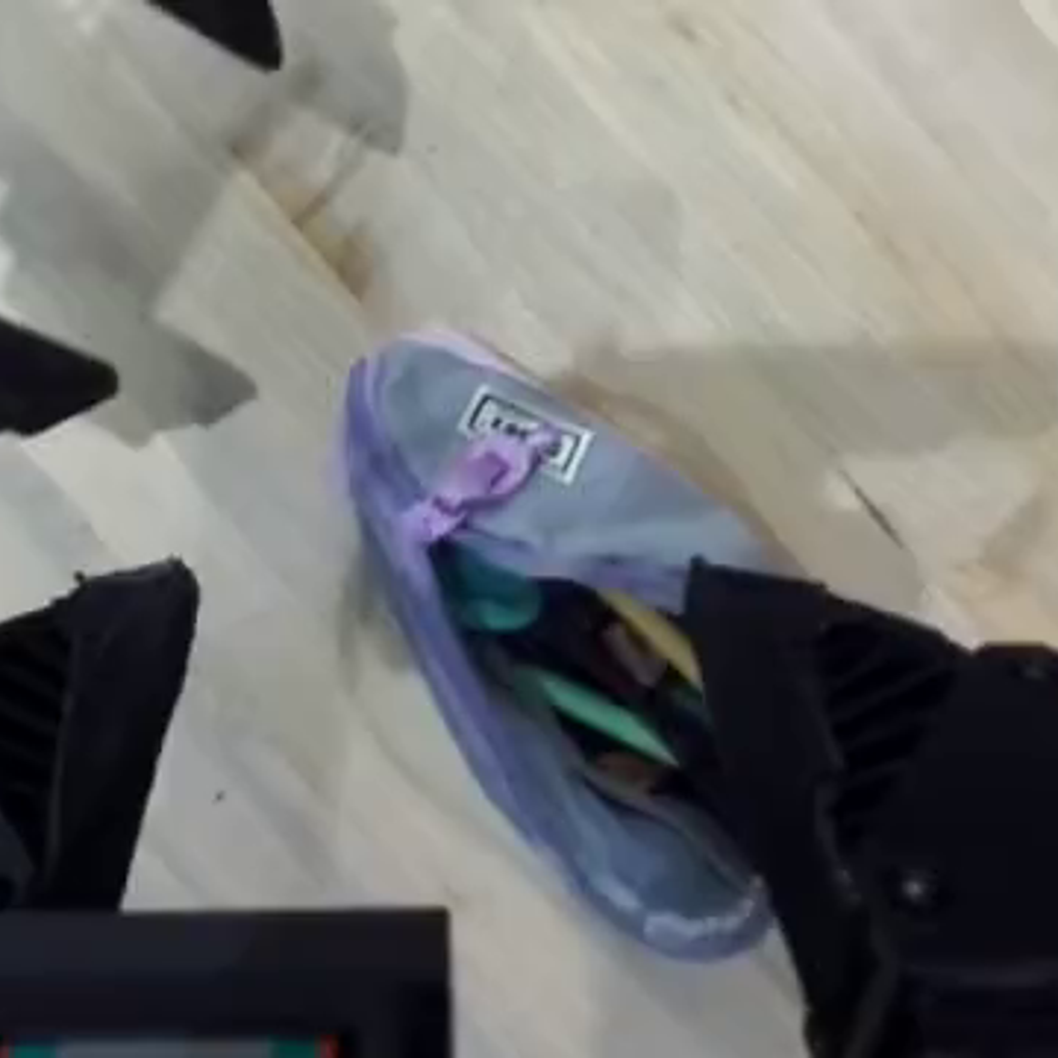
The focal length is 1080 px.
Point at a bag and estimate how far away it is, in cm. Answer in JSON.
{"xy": [533, 530], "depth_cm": 30.9}
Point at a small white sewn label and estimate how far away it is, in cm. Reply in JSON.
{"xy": [495, 412], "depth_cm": 33.9}
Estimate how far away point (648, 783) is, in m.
0.370
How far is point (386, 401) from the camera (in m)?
0.330
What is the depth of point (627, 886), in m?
0.314
